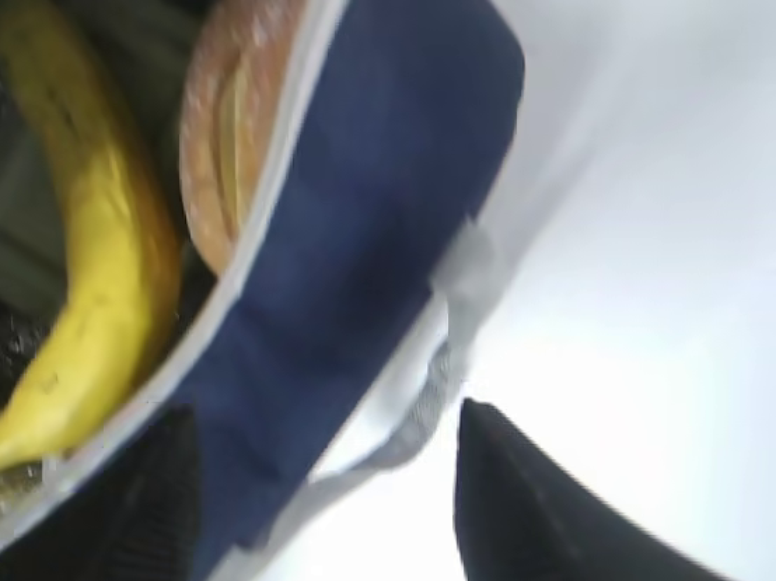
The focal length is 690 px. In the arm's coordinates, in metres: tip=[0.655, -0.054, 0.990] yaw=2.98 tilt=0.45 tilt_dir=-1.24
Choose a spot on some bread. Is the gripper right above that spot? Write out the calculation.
Bread: pixel (241, 52)
Spot straight below the gripper: (412, 351)
Error right in the image ≈ -0.045 m
Error up in the image ≈ 0.103 m
Image right, in the arm's axes = (cos(yaw), sin(yaw)) = (cos(2.98), sin(2.98)) = (-0.987, 0.161)
Image up, in the arm's axes = (-sin(yaw), cos(yaw)) = (-0.161, -0.987)
Move = error right × image right + error up × image up = -0.045 × (-0.987, 0.161) + 0.103 × (-0.161, -0.987) = (0.028, -0.109) m
Goal = tip + move = (0.655, -0.054) + (0.028, -0.109) = (0.683, -0.163) m
Length of the move = √(0.028² + (-0.109)²) = 0.113 m
Lined up (within 0.02 m)? 0.113 ≥ 0.02, so no
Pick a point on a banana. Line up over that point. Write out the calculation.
Banana: pixel (105, 343)
Spot straight below the gripper: (412, 351)
Error right in the image ≈ -0.094 m
Error up in the image ≈ 0.011 m
Image right, in the arm's axes = (cos(yaw), sin(yaw)) = (cos(2.98), sin(2.98)) = (-0.987, 0.161)
Image up, in the arm's axes = (-sin(yaw), cos(yaw)) = (-0.161, -0.987)
Move = error right × image right + error up × image up = -0.094 × (-0.987, 0.161) + 0.011 × (-0.161, -0.987) = (0.091, -0.026) m
Goal = tip + move = (0.655, -0.054) + (0.091, -0.026) = (0.746, -0.080) m
Length of the move = √(0.091² + (-0.026)²) = 0.095 m
Lined up before the move (within 0.02 m)? 0.095 ≥ 0.02, so no
